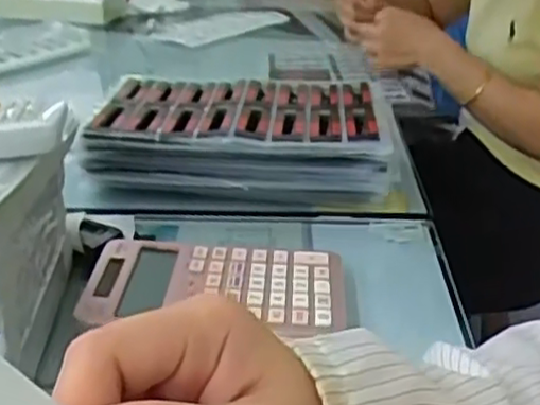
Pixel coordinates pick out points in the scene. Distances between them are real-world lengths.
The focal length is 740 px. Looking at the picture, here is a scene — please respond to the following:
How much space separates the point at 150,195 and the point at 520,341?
0.384 m

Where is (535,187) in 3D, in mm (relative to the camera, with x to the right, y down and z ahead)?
(398, -23, 1103)

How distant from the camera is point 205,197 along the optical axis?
65.9 cm

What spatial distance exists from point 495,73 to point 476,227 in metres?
0.243

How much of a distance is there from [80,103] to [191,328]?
0.853 m

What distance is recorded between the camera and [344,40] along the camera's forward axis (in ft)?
4.151

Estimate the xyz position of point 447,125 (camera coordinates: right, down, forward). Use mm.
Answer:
(442, -192, 1837)

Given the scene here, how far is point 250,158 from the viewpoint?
25.13 inches

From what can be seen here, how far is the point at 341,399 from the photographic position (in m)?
0.227

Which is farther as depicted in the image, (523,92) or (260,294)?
(523,92)

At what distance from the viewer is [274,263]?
0.547 m

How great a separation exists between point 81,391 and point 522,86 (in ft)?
2.959

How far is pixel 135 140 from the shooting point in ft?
2.151

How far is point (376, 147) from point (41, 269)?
29.1 cm

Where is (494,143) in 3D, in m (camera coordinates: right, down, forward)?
(0.316, -0.083, 1.034)

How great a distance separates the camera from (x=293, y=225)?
643mm

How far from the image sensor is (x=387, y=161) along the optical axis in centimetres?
62.6

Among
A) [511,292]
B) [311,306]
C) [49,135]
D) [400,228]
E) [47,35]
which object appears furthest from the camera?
[47,35]

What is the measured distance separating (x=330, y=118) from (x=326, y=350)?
1.569 ft

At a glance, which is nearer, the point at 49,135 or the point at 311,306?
the point at 49,135

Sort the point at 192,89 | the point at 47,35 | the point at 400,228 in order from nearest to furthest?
the point at 400,228
the point at 192,89
the point at 47,35

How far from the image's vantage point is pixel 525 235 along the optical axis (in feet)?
3.568

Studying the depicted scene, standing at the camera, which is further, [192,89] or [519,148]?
[519,148]
